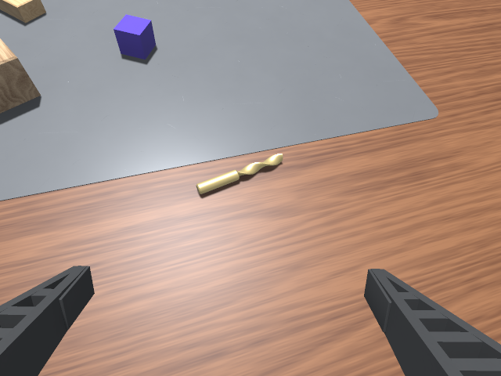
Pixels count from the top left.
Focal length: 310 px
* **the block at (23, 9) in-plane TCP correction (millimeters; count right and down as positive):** -246, -146
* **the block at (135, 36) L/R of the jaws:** left
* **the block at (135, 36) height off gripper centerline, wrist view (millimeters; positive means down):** -114
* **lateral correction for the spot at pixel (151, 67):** left
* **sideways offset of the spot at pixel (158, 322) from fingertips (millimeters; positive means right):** -53
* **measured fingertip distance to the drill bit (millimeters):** 155
